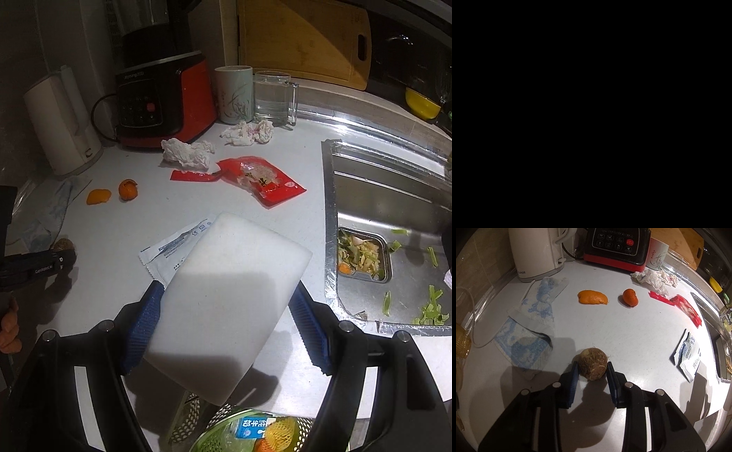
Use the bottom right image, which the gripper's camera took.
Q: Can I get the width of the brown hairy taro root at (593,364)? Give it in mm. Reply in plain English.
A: To grasp the brown hairy taro root at (593,364), the gripper must open about 30 mm.
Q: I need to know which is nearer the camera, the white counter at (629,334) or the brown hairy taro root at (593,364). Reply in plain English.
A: Between the brown hairy taro root at (593,364) and the white counter at (629,334), the nearer to the camera turns out to be the brown hairy taro root.
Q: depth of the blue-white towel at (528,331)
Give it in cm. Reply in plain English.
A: From the lens, the blue-white towel at (528,331) is about 15.0 cm away.
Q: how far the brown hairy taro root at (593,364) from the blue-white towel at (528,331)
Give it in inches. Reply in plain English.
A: Going straight from the brown hairy taro root at (593,364) to the blue-white towel at (528,331) covers 4.7 in.
